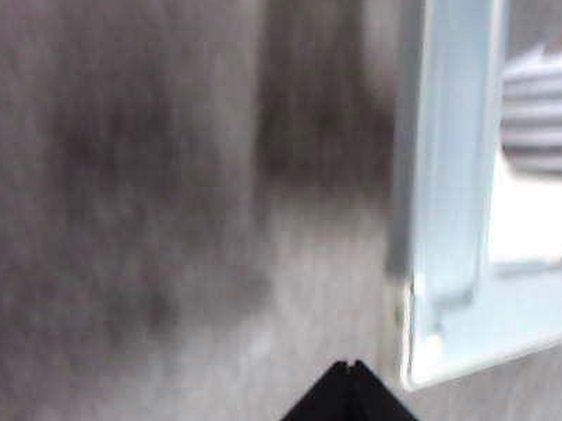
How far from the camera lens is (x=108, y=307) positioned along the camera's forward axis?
0.414 ft

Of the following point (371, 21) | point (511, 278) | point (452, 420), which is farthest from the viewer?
point (452, 420)

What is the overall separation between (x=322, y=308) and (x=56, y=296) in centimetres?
7.2

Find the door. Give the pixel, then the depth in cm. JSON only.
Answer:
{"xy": [449, 198], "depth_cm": 11.8}

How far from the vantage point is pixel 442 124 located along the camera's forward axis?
0.380ft

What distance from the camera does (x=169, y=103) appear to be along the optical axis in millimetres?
133

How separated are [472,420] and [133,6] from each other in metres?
0.186

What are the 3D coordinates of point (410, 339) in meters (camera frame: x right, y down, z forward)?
(0.024, 0.024, 0.113)

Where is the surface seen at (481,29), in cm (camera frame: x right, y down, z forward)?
(3.9, -3.5, 12.3)

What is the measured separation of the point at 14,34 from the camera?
112 millimetres

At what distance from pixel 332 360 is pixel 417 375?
61mm

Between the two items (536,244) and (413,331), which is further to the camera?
(536,244)

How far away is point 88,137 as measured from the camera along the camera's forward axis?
12.2 centimetres

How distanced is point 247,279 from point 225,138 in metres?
0.033

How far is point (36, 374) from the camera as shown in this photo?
0.386 ft

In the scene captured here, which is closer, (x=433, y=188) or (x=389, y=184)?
(x=433, y=188)

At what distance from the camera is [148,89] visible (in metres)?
0.129

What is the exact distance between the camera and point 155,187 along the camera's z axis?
5.18 inches
